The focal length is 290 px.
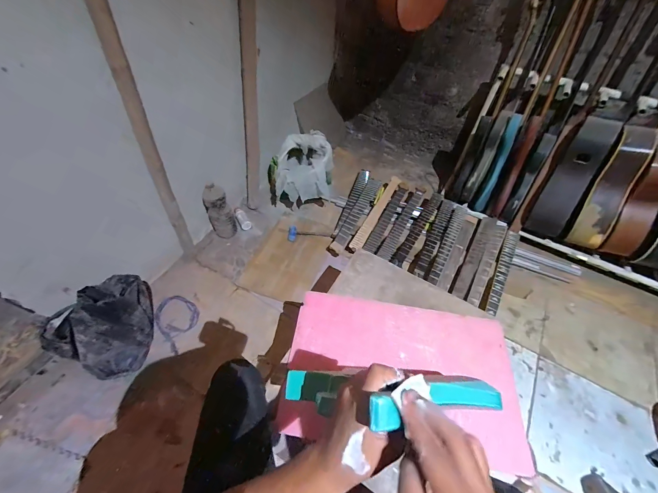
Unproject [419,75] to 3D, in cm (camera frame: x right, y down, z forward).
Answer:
(51.0, -95.9, 161.3)

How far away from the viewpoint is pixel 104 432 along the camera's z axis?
92.4 cm

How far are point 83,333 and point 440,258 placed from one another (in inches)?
51.81

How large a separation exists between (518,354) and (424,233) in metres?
0.627

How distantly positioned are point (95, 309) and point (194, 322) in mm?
349

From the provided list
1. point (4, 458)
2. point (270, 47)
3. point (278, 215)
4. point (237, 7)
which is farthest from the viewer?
point (278, 215)

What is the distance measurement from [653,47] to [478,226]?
0.825 m

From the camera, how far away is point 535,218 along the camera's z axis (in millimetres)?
1305

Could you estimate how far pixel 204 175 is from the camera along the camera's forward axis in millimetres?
1290

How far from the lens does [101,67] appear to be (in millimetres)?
770

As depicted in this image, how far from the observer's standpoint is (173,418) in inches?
39.69

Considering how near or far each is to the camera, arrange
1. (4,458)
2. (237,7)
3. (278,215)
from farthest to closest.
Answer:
(278,215), (237,7), (4,458)

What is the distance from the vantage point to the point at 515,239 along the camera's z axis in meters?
1.334

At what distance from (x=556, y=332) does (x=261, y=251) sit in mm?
1319

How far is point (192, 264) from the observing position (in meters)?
1.332

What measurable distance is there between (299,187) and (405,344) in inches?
35.68

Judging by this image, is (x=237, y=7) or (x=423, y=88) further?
(x=423, y=88)

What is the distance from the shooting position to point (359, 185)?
1.560 m

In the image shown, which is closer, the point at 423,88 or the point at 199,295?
the point at 199,295

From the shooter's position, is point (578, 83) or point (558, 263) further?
point (558, 263)

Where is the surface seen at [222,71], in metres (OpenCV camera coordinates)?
(-0.426, -0.699, 1.150)

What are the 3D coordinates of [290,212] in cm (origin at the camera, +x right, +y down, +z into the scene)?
(-20.6, -18.2, 154.7)

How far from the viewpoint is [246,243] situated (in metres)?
1.368
